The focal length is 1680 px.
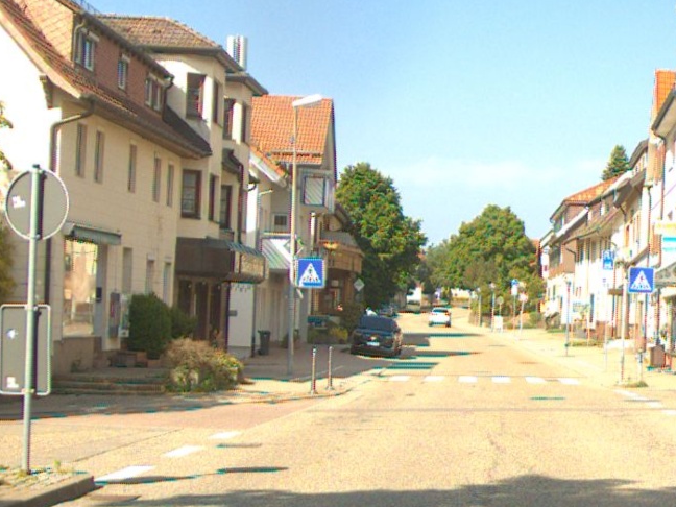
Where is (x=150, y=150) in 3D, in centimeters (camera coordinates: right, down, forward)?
(-489, -259, 4634)

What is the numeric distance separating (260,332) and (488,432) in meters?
45.6

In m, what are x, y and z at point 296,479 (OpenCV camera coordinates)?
(-0.40, 2.12, 16.73)

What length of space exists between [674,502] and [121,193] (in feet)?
99.5

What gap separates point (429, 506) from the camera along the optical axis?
14.2 metres

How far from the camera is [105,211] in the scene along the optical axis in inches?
1640

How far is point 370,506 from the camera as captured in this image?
1417 cm

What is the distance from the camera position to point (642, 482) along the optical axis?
53.3ft

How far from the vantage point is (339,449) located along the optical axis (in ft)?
67.4

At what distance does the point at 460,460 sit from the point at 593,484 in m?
2.94

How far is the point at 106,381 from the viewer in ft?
123

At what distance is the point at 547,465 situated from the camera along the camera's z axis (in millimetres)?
18198

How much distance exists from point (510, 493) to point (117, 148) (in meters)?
28.5

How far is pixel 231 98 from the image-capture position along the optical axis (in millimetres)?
56476

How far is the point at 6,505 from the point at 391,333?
191ft

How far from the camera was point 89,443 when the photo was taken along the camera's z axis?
69.5ft

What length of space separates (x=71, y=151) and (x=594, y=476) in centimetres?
2347

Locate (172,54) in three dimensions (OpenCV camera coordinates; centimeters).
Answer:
(-474, -553, 5088)
